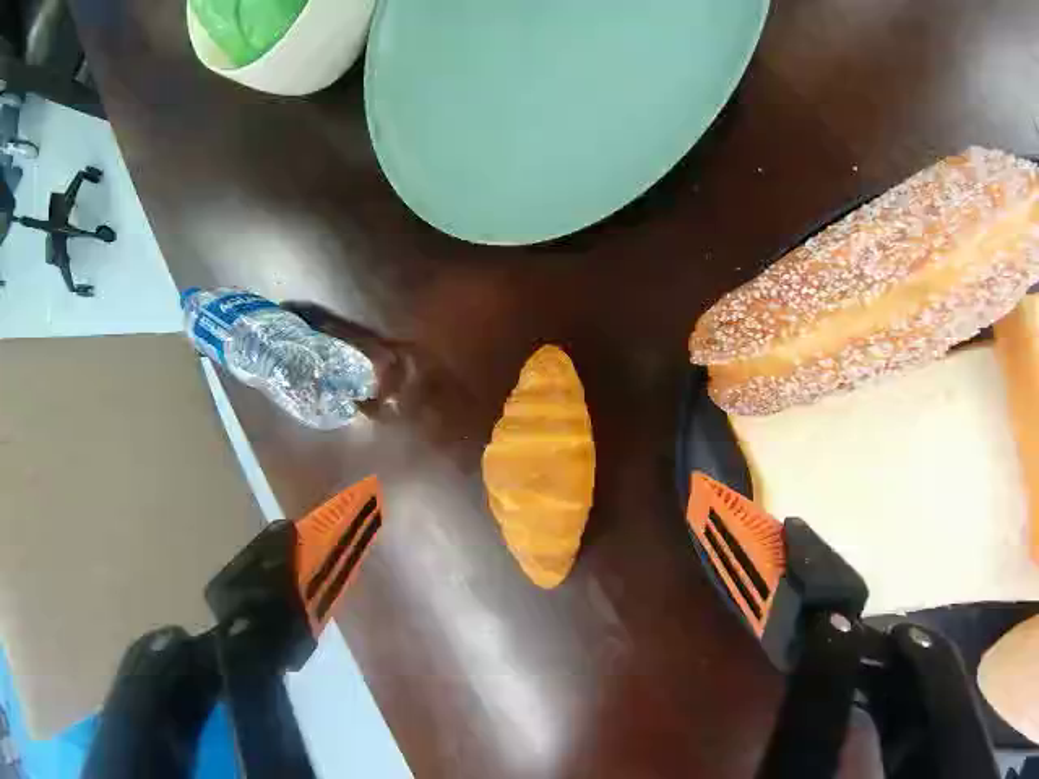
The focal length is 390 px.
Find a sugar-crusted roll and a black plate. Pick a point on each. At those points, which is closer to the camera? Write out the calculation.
Sugar-crusted roll: pixel (869, 292), depth ~ 12.9 cm
Black plate: pixel (698, 438), depth ~ 20.5 cm
Depths: 12.9 < 20.5
Answer: sugar-crusted roll
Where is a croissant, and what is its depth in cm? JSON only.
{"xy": [541, 466], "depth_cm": 20.6}
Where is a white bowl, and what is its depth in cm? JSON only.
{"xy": [320, 49], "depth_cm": 25.9}
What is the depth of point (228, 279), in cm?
36.0
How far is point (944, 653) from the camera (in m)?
0.09
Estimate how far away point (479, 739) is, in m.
0.28
